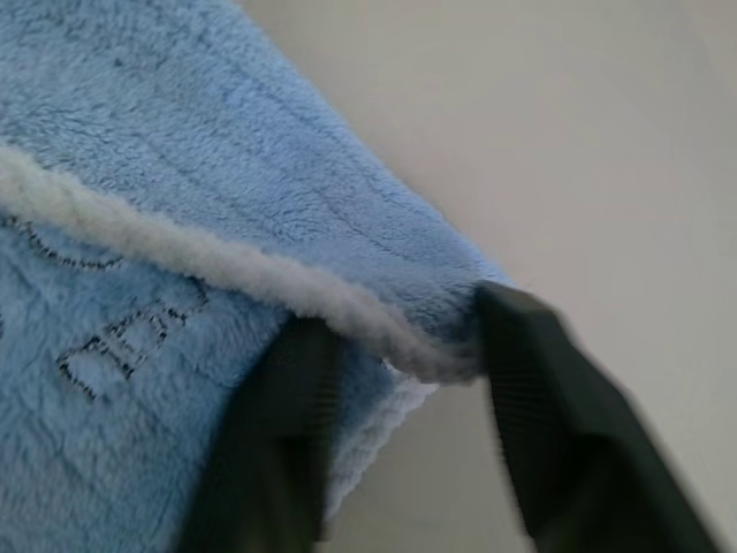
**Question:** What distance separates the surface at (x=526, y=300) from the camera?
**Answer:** 8.2 centimeters

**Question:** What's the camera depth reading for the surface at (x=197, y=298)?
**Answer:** 7.6 centimeters

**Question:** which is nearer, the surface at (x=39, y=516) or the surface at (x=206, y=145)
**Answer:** The surface at (x=39, y=516)

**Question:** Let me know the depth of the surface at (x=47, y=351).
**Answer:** 6.7 centimeters

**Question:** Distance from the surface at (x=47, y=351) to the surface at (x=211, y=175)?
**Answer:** 4.0 centimeters

